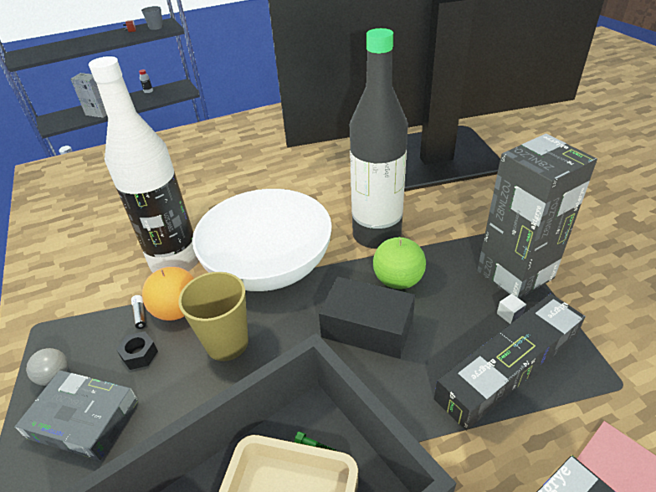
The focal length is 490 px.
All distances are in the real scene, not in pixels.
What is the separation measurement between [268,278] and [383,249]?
0.15 meters

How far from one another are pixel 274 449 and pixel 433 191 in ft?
1.68

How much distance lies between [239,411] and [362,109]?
0.38 m

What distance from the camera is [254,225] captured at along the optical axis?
762 millimetres

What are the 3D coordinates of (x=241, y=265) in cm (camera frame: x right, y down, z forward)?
(-12.6, 2.9, 71.8)

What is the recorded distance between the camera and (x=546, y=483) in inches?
14.19

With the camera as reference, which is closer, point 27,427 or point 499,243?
point 27,427

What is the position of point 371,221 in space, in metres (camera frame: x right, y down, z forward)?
(0.062, -0.035, 0.703)

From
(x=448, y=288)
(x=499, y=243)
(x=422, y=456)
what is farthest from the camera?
(x=448, y=288)

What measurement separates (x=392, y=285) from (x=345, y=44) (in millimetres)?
368

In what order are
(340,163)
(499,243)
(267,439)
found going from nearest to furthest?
(267,439)
(499,243)
(340,163)

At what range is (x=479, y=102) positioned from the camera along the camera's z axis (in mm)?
851

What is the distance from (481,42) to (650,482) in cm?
63.5

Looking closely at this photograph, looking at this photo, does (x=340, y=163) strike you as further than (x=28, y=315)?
Yes

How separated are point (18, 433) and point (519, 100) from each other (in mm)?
885

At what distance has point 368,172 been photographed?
2.130 feet

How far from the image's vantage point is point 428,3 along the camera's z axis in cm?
72.2

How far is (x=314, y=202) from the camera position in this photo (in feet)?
2.38

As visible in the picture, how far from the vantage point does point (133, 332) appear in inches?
25.26

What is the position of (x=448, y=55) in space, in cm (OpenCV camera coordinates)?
(18.4, -29.2, 75.3)

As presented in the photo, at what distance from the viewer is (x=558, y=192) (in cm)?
53.8

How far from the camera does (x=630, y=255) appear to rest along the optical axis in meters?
0.70
